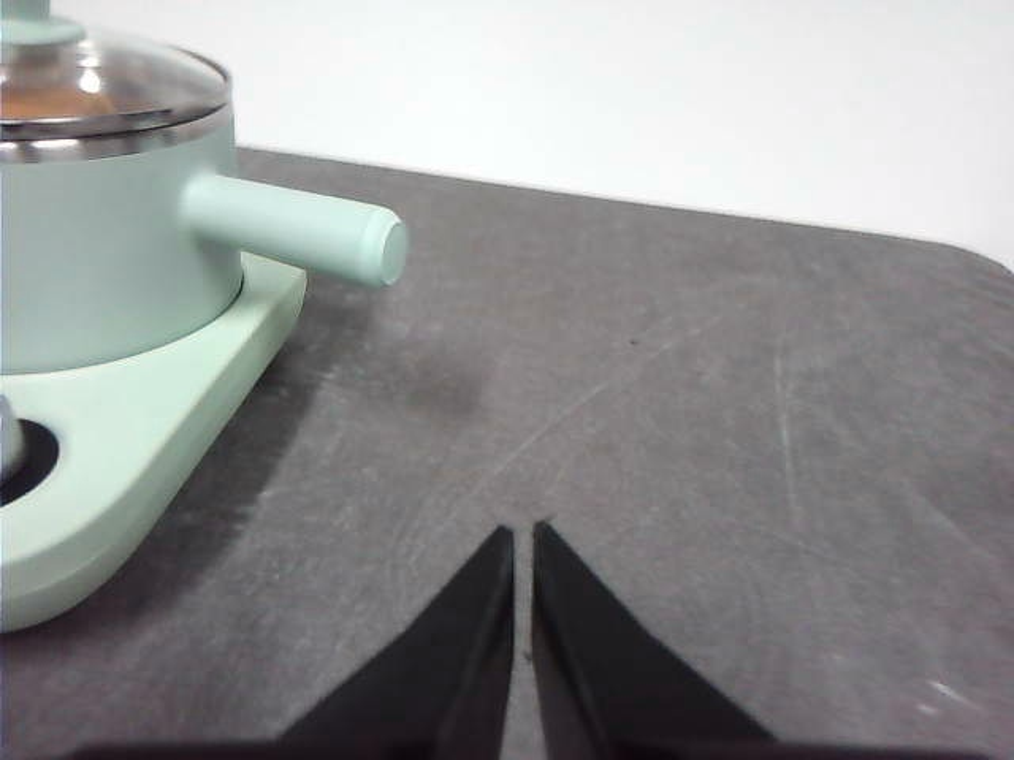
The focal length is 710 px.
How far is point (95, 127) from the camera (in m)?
0.24
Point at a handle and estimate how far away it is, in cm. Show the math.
Pixel: (303, 230)
Edges: (180, 207), (405, 252)
Apparent size = sqrt((405 - 180)**2 + (252 - 207)**2) = 229 px
True size ~ 8.7 cm
Distance = focal length * true size / apparent size = 710 * 8.7 / 229 = 27.0 cm
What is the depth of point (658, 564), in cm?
30.2
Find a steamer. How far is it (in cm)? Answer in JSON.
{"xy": [95, 239], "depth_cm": 25.6}
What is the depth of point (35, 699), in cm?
21.9
